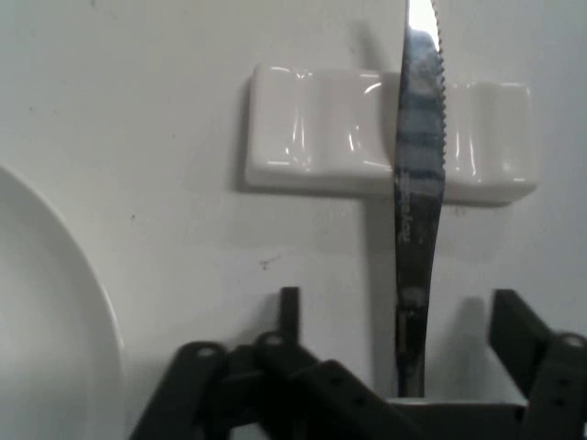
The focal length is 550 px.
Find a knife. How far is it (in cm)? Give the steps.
Pixel: (418, 202)
Edge pixels: (394, 198), (442, 198)
Size in the image = 442 - 394 = 48 px
Actual size ≈ 1.6 cm
Distance = focal length × actual size / size in the image = 550 × 1.6 / 48 = 18.3 cm
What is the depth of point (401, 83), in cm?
18.4
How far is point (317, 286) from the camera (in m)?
0.19
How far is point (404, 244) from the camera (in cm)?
18.4
